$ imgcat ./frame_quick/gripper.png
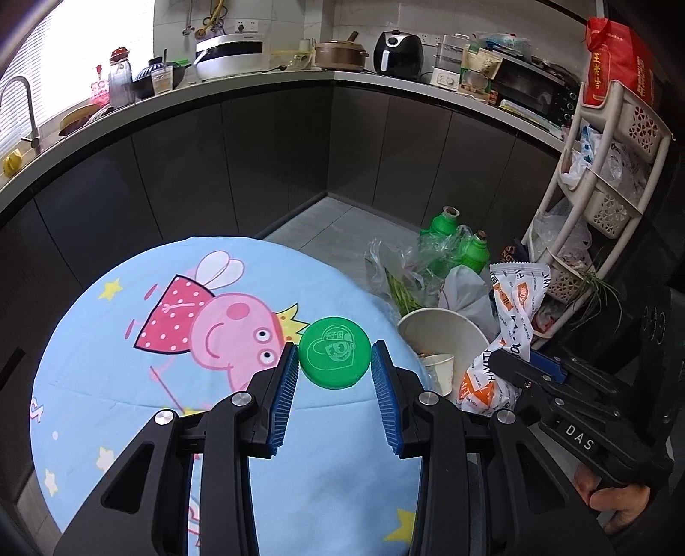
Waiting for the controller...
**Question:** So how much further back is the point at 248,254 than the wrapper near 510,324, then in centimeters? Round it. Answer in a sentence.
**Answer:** The point at 248,254 sits 20 centimeters further back.

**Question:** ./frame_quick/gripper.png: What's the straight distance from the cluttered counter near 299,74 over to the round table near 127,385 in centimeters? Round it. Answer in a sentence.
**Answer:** They're about 122 centimeters apart.

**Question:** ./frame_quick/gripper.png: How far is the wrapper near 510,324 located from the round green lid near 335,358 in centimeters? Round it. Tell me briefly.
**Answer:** 14 centimeters or so.

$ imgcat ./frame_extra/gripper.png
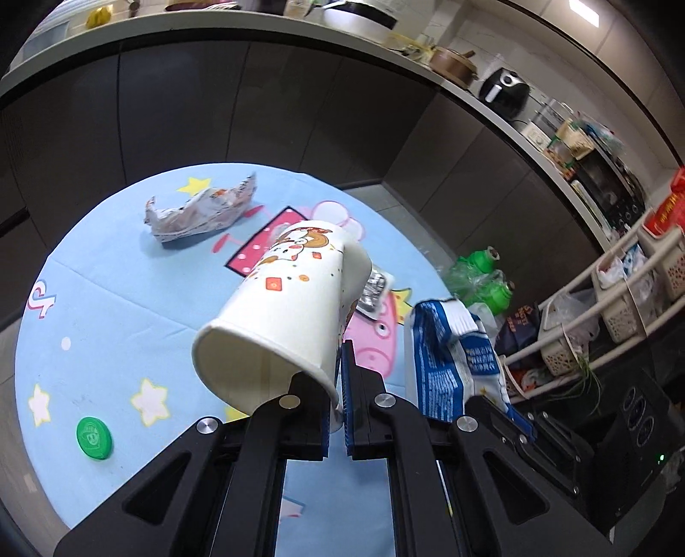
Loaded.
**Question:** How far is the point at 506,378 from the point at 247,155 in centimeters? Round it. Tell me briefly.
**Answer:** Around 128 centimeters.

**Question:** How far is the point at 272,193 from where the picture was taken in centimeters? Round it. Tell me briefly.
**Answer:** 34 centimeters.

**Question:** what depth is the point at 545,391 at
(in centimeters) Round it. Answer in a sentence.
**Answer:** That's 72 centimeters.

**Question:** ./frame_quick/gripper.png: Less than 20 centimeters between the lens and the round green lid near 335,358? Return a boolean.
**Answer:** True

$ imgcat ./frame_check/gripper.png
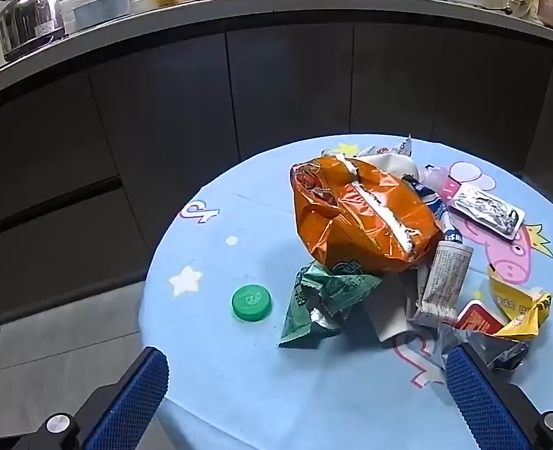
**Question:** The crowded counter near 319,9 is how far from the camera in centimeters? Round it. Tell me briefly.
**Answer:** About 76 centimeters.

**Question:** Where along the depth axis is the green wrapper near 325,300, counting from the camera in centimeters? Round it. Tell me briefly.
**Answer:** About 24 centimeters from the camera.

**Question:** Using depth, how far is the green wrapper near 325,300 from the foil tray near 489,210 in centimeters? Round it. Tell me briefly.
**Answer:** 28 centimeters

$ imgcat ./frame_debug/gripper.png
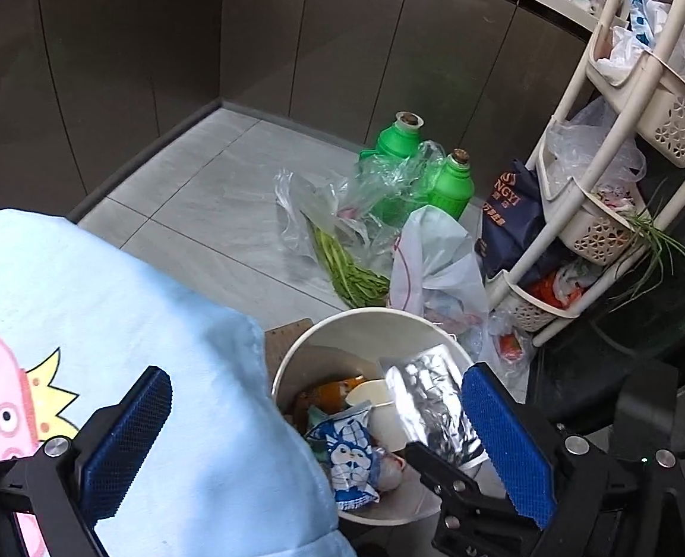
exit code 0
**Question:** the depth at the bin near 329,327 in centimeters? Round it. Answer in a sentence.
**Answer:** The depth is 33 centimeters.

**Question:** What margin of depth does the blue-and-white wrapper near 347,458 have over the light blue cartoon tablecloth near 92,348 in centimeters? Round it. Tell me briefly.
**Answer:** Just about 15 centimeters.

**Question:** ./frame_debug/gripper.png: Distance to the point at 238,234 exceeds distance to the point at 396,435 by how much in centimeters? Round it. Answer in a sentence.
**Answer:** The gap is 58 centimeters.

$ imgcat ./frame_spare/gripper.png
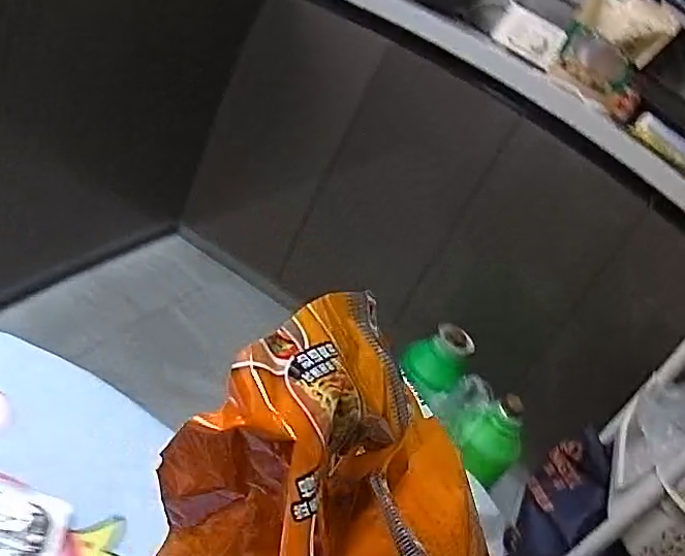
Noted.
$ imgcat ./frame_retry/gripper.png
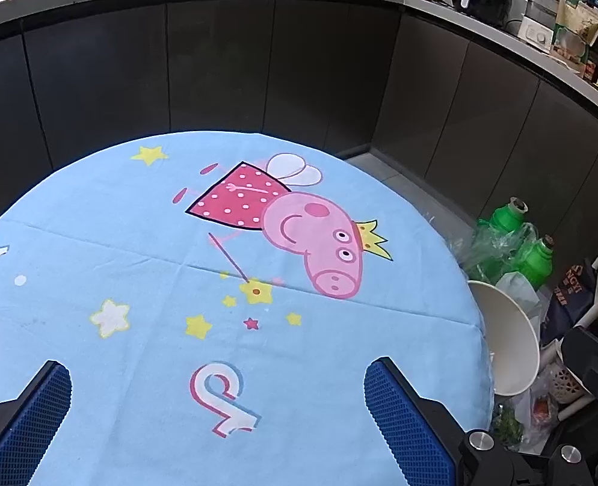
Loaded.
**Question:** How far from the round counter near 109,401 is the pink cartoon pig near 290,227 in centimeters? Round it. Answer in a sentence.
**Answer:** My estimate is 26 centimeters.

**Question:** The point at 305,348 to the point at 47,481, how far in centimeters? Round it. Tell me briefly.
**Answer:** Looks like 23 centimeters.

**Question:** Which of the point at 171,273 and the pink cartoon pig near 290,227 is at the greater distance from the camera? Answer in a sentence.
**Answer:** The pink cartoon pig near 290,227, it's more distant.

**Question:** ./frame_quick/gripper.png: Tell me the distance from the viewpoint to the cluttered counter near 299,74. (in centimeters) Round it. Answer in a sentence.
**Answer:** The camera is 85 centimeters from the cluttered counter near 299,74.

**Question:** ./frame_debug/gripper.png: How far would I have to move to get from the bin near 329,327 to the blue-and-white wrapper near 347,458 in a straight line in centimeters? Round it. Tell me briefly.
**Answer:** 13 centimeters or so.

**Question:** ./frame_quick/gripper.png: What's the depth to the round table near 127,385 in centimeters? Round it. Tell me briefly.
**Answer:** 22 centimeters.

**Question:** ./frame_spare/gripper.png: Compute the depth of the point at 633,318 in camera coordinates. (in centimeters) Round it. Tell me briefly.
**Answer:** Looks like 121 centimeters.

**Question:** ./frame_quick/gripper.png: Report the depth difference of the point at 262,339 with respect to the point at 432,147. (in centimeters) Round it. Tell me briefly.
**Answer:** Approximately -76 centimeters.

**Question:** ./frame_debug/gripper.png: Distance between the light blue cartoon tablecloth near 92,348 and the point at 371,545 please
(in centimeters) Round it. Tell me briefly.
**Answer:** Looks like 66 centimeters.

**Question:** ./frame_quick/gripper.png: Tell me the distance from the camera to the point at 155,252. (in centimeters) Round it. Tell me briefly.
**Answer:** 36 centimeters.

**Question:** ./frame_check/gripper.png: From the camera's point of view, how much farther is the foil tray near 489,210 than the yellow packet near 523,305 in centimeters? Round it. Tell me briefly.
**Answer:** 14 centimeters farther.

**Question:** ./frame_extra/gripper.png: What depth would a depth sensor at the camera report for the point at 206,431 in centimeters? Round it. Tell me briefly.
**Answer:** 6 centimeters, roughly.

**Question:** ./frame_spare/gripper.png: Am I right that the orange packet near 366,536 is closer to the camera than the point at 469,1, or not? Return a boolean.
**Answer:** True

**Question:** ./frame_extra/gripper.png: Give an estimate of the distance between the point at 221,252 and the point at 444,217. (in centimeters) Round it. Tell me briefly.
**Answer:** Straight line: 135 centimeters.

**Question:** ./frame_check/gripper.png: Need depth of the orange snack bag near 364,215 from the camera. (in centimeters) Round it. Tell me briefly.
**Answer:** About 29 centimeters from the camera.

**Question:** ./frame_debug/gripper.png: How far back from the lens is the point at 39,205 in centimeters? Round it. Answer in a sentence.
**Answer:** The camera is 69 centimeters from the point at 39,205.

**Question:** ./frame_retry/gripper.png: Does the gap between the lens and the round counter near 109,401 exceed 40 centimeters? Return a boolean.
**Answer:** False

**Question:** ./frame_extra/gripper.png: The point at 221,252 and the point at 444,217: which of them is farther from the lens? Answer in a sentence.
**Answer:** My answer is the point at 444,217.

